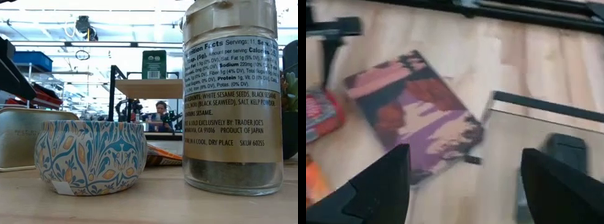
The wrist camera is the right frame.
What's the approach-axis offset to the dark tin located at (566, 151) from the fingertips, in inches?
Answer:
Around 4.0 inches to go.
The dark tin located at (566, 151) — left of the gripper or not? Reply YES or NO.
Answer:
NO
